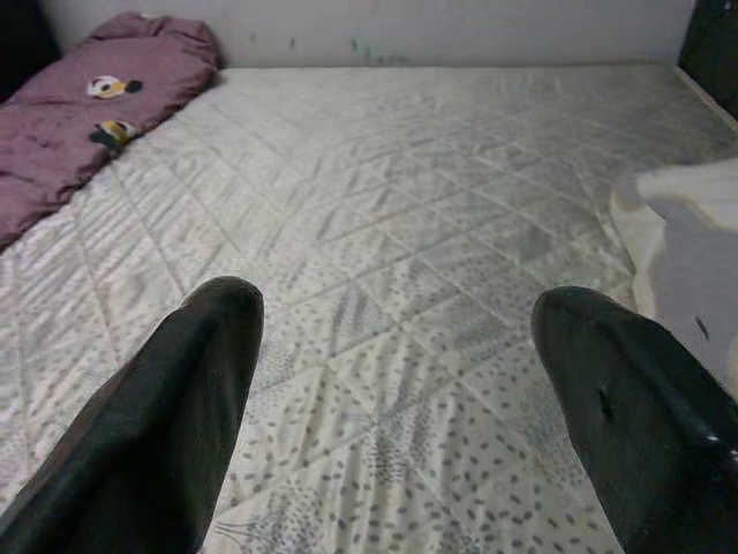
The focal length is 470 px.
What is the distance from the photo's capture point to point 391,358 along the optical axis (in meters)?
0.510

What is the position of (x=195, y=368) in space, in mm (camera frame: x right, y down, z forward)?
(-26, 13, 68)

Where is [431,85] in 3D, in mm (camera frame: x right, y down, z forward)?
(151, -484, 1167)

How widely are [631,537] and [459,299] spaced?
1.673 ft

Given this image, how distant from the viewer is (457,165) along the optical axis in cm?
84.1

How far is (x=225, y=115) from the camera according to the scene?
1.108m

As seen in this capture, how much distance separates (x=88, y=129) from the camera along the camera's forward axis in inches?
39.59

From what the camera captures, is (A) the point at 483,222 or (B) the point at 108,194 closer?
(A) the point at 483,222

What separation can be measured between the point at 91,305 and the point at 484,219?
0.562 metres

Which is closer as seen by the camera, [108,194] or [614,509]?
[614,509]

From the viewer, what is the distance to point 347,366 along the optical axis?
506 millimetres

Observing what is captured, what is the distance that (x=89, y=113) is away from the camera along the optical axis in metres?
1.094

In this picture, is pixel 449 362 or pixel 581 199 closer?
pixel 449 362

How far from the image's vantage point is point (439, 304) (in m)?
0.571

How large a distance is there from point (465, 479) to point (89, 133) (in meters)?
1.015

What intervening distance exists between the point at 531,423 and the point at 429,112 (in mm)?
781

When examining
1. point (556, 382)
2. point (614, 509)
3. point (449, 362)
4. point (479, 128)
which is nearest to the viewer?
point (614, 509)

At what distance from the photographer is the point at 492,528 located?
0.373 meters

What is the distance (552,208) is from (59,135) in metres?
1.021

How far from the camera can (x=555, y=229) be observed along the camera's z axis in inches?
26.61

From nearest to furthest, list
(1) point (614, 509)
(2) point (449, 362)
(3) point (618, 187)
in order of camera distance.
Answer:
(1) point (614, 509) → (2) point (449, 362) → (3) point (618, 187)

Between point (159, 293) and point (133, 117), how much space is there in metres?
0.658

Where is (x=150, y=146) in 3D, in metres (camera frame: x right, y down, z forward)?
(-0.478, -0.288, 1.005)
